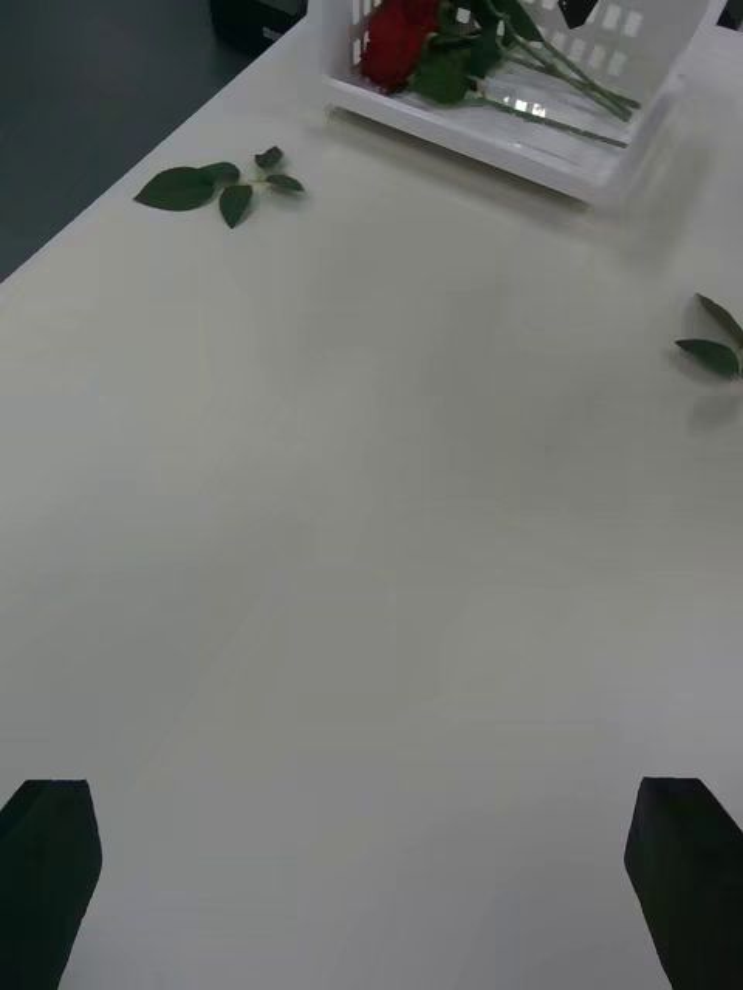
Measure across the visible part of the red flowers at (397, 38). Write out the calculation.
Actual size ≈ 6.2 cm
Opposite edges: (368, 24), (421, 51)
Size in the image = √((421 - 368)² + (51 - 24)²) = 59 px
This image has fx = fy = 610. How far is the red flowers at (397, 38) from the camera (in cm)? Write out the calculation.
Depth = focal length · actual size / size in the image = 610 · 6.2 / 59 = 64.1 cm
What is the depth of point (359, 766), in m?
0.35
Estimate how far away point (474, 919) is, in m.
0.32
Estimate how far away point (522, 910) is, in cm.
32.7
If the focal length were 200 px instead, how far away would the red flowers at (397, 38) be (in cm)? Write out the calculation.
Depth = focal length · actual size / size in the image = 200 · 6.2 / 59 = 21.0 cm
